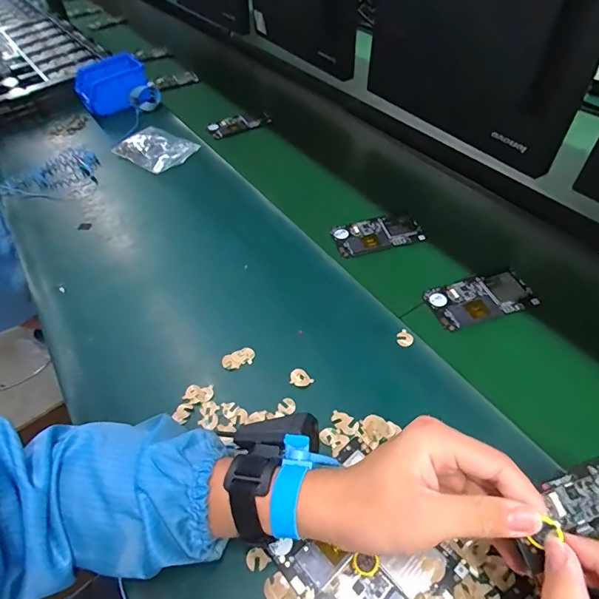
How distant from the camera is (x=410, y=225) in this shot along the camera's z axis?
624 mm

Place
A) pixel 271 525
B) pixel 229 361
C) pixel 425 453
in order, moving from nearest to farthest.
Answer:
pixel 425 453
pixel 271 525
pixel 229 361

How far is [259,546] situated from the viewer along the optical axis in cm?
35.4

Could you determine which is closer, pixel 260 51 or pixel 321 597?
pixel 321 597

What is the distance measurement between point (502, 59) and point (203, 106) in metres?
0.745

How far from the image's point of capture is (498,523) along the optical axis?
0.248 m

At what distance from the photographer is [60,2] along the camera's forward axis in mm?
1398

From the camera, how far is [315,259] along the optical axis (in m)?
0.565

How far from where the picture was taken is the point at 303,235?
0.594 m

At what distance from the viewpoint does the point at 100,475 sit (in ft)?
1.085

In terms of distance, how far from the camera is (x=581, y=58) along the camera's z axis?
487mm

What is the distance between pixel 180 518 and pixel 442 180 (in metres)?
0.720

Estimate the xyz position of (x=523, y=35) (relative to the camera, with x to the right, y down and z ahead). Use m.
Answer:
(0.272, -0.320, 0.513)

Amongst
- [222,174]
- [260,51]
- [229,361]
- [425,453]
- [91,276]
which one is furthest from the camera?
[260,51]

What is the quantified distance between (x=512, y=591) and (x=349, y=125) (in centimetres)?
86.9

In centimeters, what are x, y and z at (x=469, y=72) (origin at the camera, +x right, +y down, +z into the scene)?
(24.4, -32.6, 61.0)

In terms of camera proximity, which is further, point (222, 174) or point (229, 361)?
point (222, 174)

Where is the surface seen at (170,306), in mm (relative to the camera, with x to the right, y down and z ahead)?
(-166, 9, 544)

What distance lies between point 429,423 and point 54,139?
0.897 metres

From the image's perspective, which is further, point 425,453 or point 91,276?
point 91,276

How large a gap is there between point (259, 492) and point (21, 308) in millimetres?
1033

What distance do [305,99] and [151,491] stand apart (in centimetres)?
105.1

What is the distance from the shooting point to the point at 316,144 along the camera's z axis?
3.860 feet
